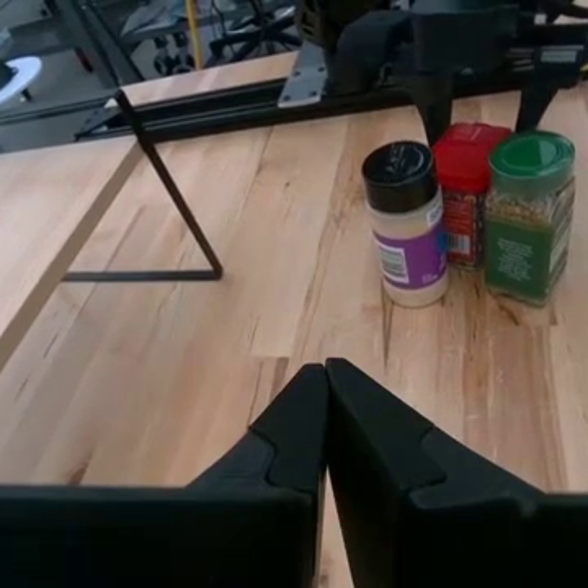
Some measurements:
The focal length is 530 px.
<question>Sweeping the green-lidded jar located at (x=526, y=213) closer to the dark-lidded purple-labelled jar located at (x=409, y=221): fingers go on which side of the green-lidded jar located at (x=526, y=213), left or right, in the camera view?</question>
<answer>Right.</answer>
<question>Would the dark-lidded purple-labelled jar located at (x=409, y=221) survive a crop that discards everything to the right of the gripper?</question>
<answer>No.</answer>
